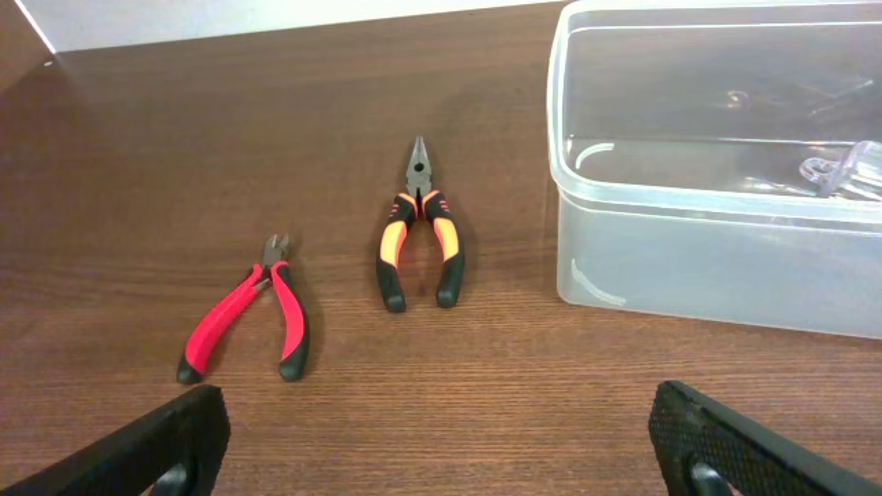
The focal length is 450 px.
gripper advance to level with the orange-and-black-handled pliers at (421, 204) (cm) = 22.3
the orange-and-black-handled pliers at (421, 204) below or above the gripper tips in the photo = above
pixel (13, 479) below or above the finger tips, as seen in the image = below
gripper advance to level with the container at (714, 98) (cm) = 26.4
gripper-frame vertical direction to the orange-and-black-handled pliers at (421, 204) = down
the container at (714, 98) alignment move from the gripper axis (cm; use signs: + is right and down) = +19.6, -2.9
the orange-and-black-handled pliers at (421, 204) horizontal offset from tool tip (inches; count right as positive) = -0.6
